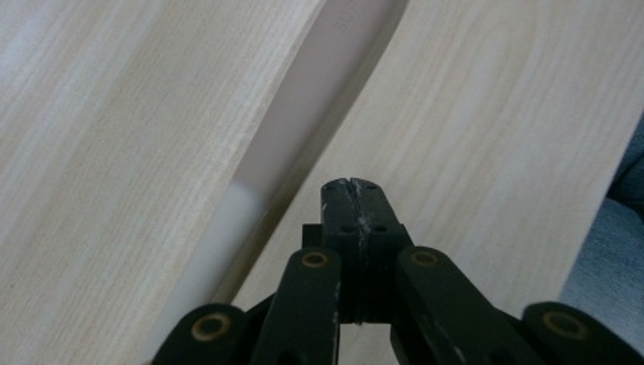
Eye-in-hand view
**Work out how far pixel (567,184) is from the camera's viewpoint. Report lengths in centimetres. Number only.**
12.9

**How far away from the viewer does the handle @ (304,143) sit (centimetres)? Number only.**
13.1

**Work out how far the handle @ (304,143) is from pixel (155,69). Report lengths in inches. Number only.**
2.7

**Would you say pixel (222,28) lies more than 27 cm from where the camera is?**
No

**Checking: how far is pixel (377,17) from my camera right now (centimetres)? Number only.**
13.5

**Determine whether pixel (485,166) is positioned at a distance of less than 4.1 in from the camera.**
No

